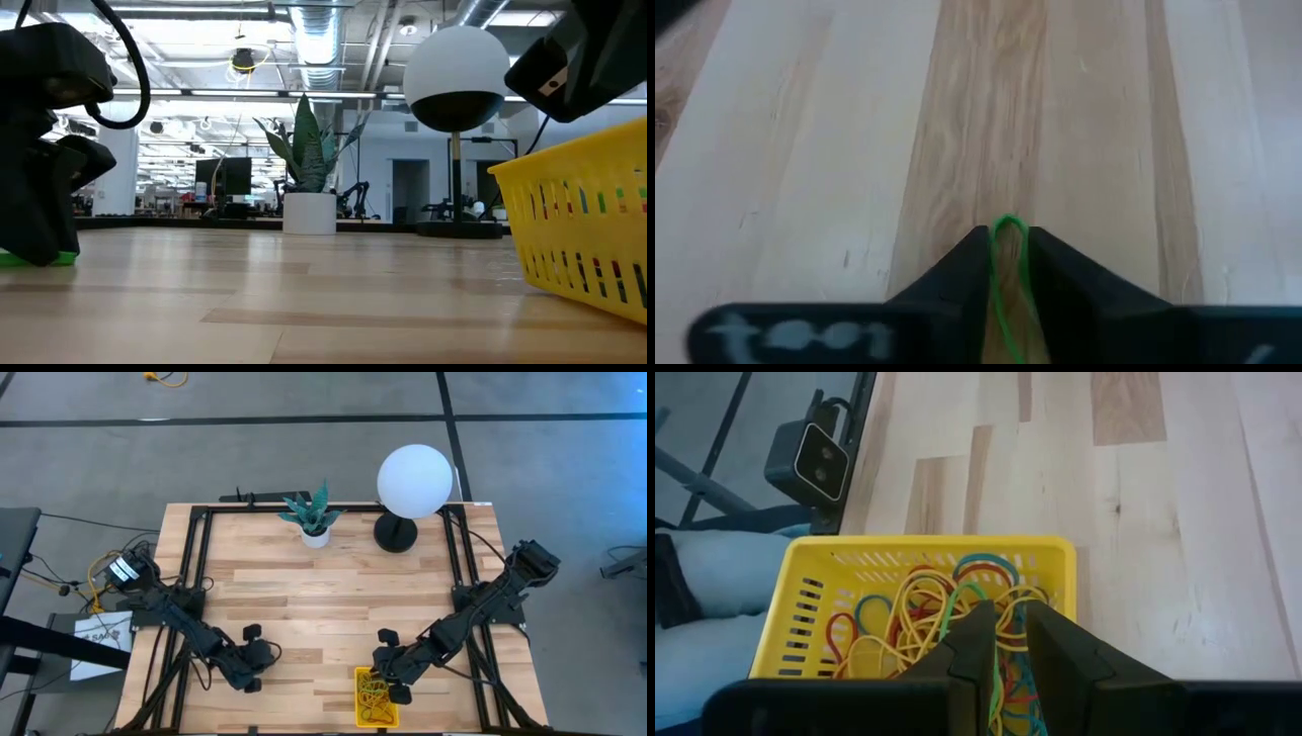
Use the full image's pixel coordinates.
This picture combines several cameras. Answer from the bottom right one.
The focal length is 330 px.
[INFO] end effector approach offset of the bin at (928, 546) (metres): 0.058
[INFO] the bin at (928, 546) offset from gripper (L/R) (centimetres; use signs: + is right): -3.6
